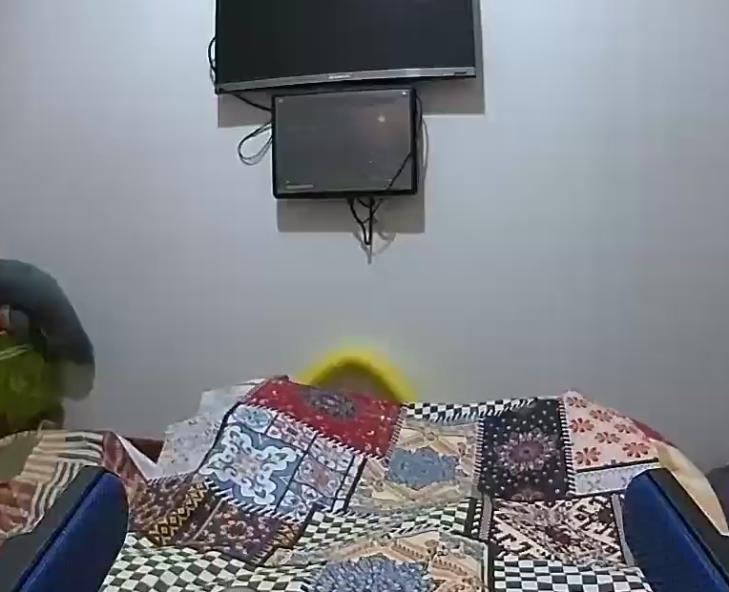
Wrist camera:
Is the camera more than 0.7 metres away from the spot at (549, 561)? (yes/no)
No
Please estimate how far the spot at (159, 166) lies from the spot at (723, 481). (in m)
roughly 1.93 metres
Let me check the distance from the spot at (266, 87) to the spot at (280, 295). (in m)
About 0.59 metres apart.
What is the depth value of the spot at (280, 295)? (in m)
It's roughly 1.70 metres from the lens.
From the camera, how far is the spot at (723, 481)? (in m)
Approximately 1.42 metres.
